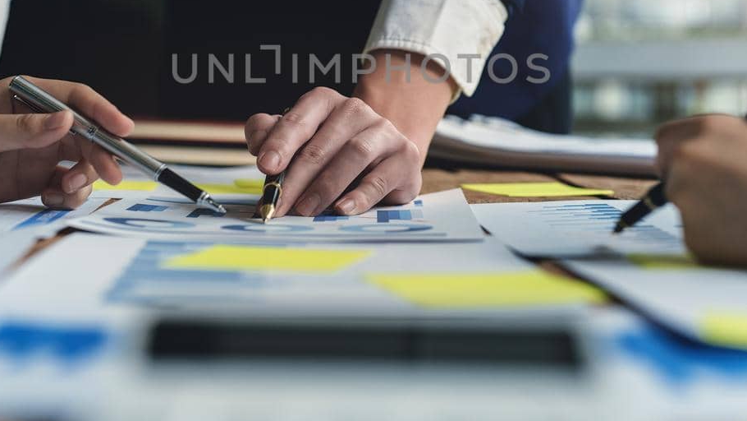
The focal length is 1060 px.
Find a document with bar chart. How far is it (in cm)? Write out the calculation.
Position in the image: (292, 229)
Edges: (72, 220), (478, 229)
Apparent span = sqrt((478 - 72)**2 + (229 - 220)**2) = 406 px
Physical span ~ 20.4 cm
Distance from the camera = focal length * physical span / apparent span = 1060 * 20.4 / 406 = 53.3 cm
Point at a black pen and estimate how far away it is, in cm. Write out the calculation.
Position in the image: (110, 143)
Edges: (13, 82), (223, 211)
Apparent span = sqrt((223 - 13)**2 + (211 - 82)**2) = 246 px
Physical span ~ 13.4 cm
Distance from the camera = focal length * physical span / apparent span = 1060 * 13.4 / 246 = 57.7 cm
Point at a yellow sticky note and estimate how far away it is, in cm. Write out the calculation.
Position in the image: (486, 288)
Edges: (368, 277), (604, 296)
Apparent span = sqrt((604 - 368)**2 + (296 - 277)**2) = 237 px
Physical span ~ 8.5 cm
Distance from the camera = focal length * physical span / apparent span = 1060 * 8.5 / 237 = 38.0 cm
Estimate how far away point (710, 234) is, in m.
0.424
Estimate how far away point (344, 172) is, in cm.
58.4
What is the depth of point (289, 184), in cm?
56.7
